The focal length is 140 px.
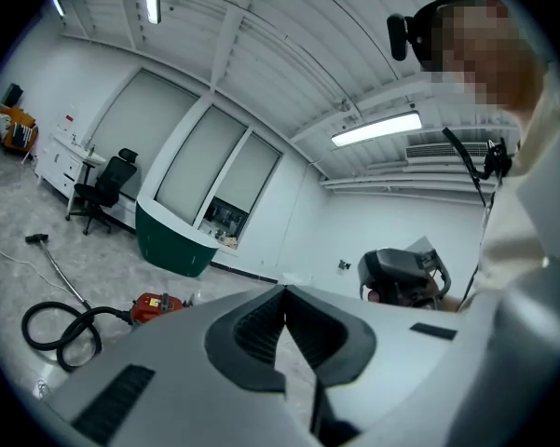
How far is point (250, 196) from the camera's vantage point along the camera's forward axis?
2.651 m

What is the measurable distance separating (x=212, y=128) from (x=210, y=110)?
0.365 m

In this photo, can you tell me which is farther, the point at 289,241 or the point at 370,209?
the point at 289,241

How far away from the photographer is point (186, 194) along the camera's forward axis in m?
2.108

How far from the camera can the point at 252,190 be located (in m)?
2.644

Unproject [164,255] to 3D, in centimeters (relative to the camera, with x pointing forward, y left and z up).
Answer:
(141.4, 138.9, -39.7)

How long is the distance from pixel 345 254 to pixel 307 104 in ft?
8.343

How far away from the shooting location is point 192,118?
1.759m

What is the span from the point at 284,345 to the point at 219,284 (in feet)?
3.965

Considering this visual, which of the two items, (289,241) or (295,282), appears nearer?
(295,282)

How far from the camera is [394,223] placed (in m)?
1.898

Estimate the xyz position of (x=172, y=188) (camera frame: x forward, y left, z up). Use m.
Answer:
(1.994, 1.791, 0.571)

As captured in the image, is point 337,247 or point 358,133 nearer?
point 358,133

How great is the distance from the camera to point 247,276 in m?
2.653

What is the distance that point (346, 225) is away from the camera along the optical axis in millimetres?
2617

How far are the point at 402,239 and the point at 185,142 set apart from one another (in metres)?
3.797

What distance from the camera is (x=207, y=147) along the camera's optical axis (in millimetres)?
2106

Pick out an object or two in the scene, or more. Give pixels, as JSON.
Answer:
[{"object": "vacuum", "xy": [154, 305]}]
